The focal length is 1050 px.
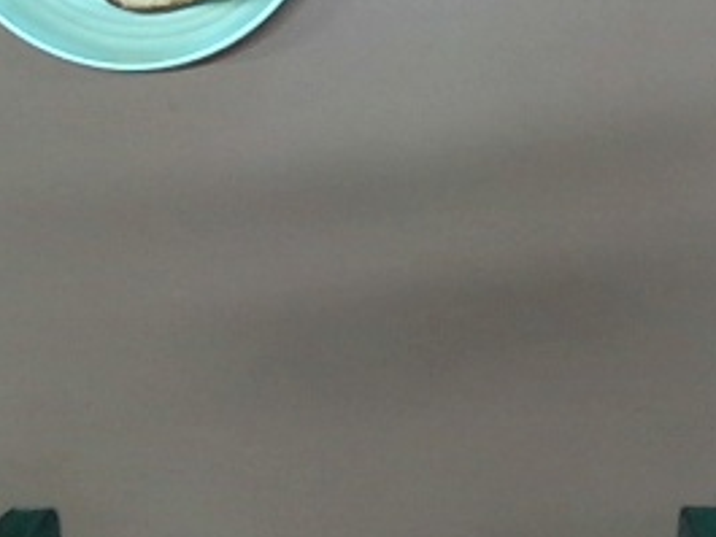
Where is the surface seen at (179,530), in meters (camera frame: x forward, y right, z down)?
(0.605, -0.096, 0.142)

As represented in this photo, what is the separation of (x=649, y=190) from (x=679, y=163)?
0.067 ft

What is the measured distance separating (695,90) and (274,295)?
242mm

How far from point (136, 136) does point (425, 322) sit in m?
0.178

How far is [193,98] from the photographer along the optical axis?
1.763 ft

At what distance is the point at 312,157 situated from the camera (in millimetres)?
539

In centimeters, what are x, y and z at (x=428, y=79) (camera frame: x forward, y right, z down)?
(52.1, 3.6, -9.6)

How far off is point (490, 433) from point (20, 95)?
0.994 feet

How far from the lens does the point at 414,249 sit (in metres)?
0.546

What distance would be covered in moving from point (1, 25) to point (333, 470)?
0.292 metres

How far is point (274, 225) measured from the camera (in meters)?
0.551

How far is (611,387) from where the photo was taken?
55.5 centimetres

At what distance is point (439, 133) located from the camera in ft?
1.733

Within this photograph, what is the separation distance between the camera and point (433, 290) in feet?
1.808

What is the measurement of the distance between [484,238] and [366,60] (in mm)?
110

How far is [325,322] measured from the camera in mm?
563

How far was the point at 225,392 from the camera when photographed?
1.901 feet

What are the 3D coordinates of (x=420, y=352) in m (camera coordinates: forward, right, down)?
(0.561, 0.034, 0.043)
